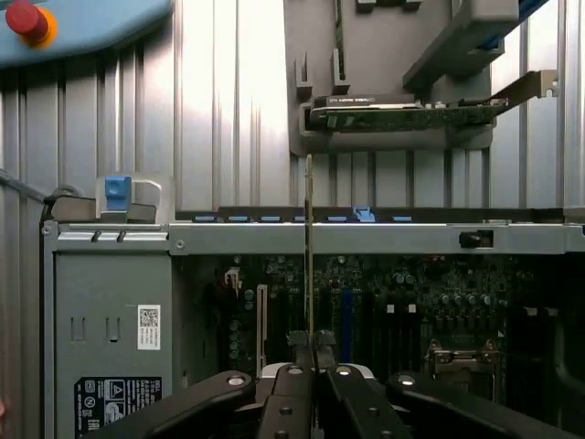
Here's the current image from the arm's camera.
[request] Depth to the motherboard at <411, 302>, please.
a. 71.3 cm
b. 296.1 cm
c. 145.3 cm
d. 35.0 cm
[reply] d. 35.0 cm
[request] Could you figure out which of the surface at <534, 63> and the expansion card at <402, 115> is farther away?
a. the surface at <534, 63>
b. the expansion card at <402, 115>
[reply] a. the surface at <534, 63>
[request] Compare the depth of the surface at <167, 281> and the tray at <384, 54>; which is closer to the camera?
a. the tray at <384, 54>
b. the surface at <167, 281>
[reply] b. the surface at <167, 281>
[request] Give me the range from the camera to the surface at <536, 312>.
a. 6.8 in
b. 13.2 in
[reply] b. 13.2 in
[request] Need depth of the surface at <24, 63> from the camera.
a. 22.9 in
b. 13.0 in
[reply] b. 13.0 in
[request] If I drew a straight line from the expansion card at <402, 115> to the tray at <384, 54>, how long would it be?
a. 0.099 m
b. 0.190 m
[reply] a. 0.099 m
